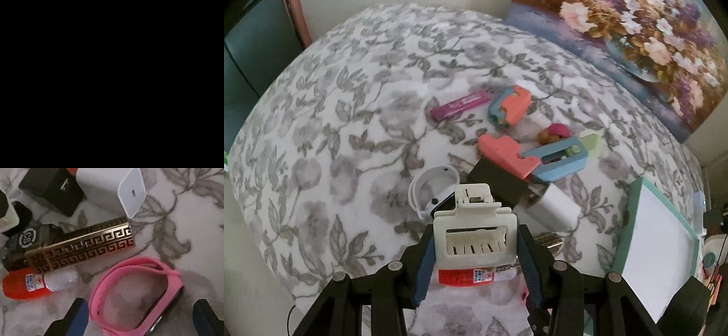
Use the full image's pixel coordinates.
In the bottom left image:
[request] In terms of depth, which comes first from the camera: the floral tablecloth at x=200, y=176 or the gold patterned case at x=83, y=247?
[reply] gold patterned case
[request] How much is the width of the gold patterned case at x=83, y=247 (cm)? Number only.
[reply] 2.3
[request] How much distance separates the camera from the white charger at x=111, y=186 (cm)? Number only.
[reply] 12.5
[request] Where along the depth axis is the red-capped bottle at x=28, y=284, counting from the camera (cm)? Number only.
[reply] 14.0
